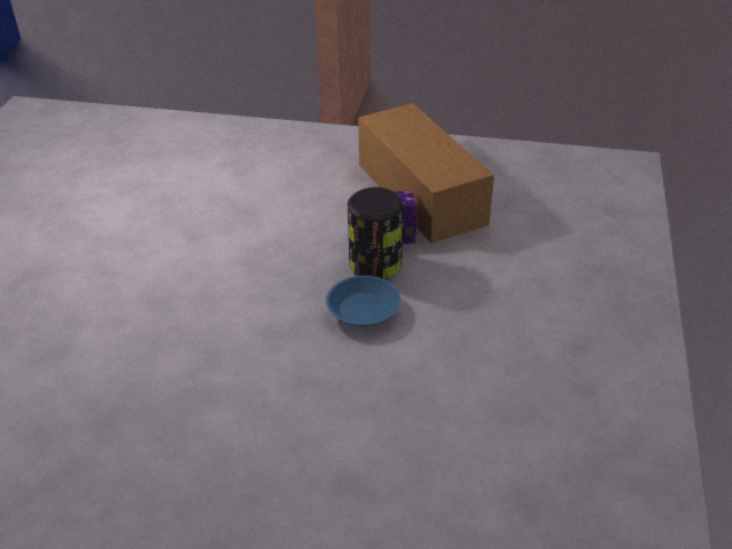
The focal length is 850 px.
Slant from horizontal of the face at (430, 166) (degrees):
0
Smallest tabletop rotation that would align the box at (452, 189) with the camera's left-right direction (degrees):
64
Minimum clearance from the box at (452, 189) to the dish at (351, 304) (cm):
12.6
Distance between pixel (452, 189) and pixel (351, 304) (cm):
22.1
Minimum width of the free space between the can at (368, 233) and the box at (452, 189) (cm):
5.7
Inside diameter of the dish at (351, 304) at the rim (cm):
8.9
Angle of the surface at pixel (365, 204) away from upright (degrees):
90
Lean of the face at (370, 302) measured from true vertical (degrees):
90
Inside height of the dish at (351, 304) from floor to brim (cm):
1.6
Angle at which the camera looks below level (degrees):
40
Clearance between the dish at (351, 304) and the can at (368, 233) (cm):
1.2
